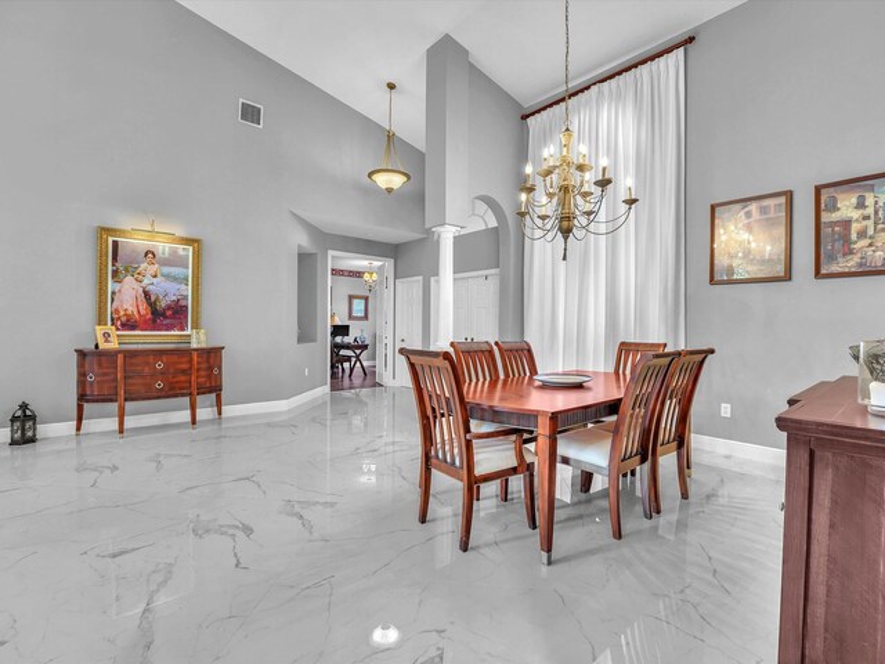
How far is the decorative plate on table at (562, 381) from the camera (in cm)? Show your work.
Edge pixels: (533, 379), (592, 379)
Real size: about 35.4 cm
Size in pixels = 592 - 533 = 59 px
Focal length: about 440 px
Depth = focal length * real size / size in pixels = 440 * 35.4 / 59 = 264.0 cm
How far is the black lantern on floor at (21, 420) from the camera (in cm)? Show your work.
Edge pixels: (23, 401), (23, 445)
Real size: about 37.5 cm
Size in pixels = 445 - 401 = 44 px
Depth = focal length * real size / size in pixels = 440 * 37.5 / 44 = 375.0 cm
